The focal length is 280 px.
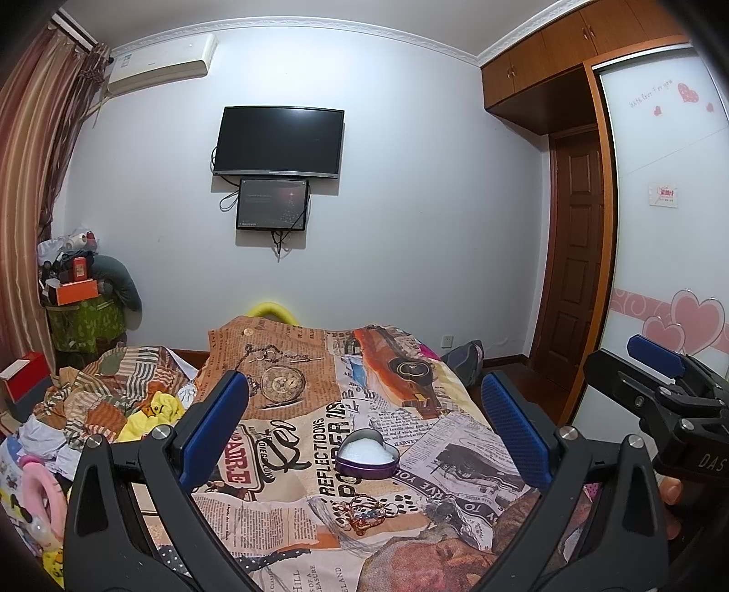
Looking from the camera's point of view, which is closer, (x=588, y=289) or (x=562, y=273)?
(x=588, y=289)

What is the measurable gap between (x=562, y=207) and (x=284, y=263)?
82.99 inches

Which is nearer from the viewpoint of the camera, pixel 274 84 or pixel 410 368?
pixel 410 368

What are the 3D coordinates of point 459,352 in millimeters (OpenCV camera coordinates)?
(627, 392, 1768)

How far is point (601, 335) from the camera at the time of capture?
94.5cm

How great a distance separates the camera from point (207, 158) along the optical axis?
4.365ft

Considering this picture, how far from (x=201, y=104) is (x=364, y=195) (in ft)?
4.08

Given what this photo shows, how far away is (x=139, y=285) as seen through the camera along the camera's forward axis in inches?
53.20

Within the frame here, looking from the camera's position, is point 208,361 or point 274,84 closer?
point 208,361

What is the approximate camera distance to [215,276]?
1488mm

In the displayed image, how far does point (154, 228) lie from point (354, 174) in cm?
128.7

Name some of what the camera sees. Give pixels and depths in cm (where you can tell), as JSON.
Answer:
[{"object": "wardrobe", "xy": [665, 228]}, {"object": "cluttered stand", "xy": [82, 301]}, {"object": "purple heart-shaped tin", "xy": [367, 456], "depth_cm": 40.3}, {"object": "newspaper-print cloth", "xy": [292, 437], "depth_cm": 47.8}, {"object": "TV", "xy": [279, 141], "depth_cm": 135.7}]

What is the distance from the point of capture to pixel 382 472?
1.207 feet

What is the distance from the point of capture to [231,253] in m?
1.49

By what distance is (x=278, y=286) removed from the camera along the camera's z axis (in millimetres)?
1597

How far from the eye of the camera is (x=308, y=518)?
265mm

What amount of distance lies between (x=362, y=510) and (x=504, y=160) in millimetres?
2262

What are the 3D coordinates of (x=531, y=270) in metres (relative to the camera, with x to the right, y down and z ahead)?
(1.387, -0.194, 2.044)
